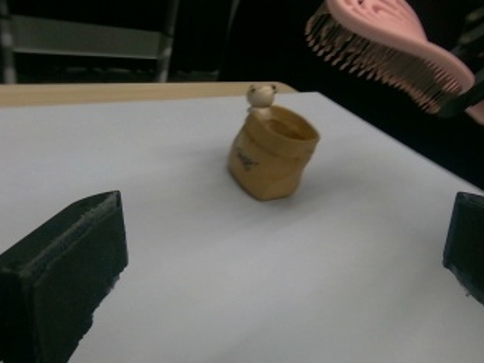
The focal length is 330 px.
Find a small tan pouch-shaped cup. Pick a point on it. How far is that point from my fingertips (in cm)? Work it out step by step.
Where the fingertips would meet: pixel (283, 203), depth ≈ 11.4 cm
Small tan pouch-shaped cup: pixel (273, 155), depth ≈ 31.2 cm
Ahead = object depth - fingertip depth = 31.2 - 11.4 = 19.8 cm
Right of the fingertips ≈ 0.7 cm
Down from the fingertips ≈ -3.3 cm
Straight-line distance = √(ahead² + right² + down²) = √(19.8² + 0.7² + (-3.3)²) = 20.1 cm
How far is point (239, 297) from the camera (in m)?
0.244
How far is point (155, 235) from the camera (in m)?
0.265
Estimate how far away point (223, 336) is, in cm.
21.6
